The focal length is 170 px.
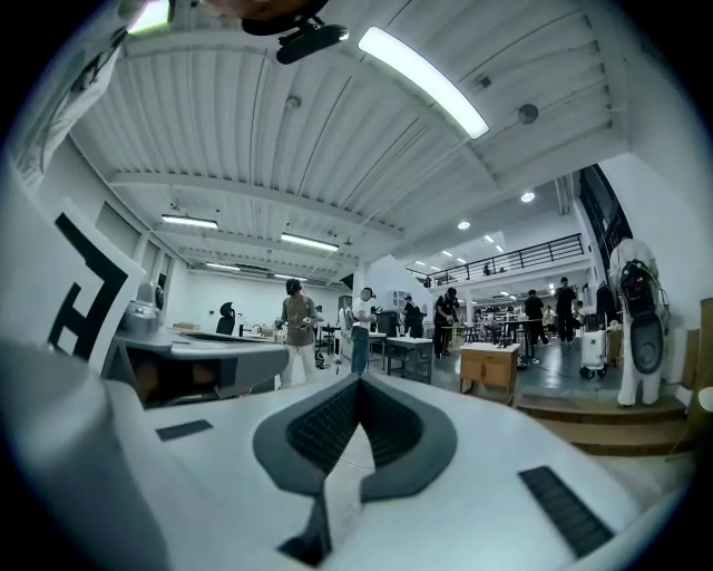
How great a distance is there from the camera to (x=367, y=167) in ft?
5.811

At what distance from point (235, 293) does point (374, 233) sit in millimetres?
4354

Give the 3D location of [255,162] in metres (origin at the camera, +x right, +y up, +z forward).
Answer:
(-1.261, 1.536, 1.563)

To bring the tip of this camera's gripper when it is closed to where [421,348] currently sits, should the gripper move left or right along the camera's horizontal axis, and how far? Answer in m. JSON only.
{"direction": "right", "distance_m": 0.984}

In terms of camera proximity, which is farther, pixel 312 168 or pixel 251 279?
pixel 251 279

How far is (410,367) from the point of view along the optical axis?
270.1 centimetres

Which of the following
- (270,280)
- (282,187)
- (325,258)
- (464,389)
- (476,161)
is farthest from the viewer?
(270,280)

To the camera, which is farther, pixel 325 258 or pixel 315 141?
pixel 325 258

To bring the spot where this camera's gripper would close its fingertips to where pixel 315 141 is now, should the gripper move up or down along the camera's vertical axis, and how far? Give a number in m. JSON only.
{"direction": "up", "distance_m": 1.603}

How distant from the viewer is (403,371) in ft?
8.820

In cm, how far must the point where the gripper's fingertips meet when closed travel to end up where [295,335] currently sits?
201.2

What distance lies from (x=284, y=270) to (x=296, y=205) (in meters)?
2.901

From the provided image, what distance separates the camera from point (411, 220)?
9.247 feet

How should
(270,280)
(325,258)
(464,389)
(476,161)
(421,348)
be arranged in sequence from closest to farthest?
(476,161)
(464,389)
(421,348)
(325,258)
(270,280)

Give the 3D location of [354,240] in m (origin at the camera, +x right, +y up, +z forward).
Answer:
(-0.107, 1.073, 3.637)

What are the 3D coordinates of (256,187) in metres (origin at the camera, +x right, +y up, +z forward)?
(-1.443, 1.416, 1.938)

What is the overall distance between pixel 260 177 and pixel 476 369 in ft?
11.527

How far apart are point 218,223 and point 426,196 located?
3.923m

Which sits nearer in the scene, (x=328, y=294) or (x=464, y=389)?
(x=464, y=389)

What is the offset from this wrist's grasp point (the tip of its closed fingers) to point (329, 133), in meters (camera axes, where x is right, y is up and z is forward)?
(-0.298, 1.609, 1.208)

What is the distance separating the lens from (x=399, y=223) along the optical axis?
296.5 cm

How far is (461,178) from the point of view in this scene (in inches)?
70.03

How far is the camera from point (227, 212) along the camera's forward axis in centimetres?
245.2

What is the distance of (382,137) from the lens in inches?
53.70

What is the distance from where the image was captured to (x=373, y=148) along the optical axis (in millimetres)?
1507

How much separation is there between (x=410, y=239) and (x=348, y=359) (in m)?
3.039

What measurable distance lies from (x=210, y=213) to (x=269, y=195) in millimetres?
1589
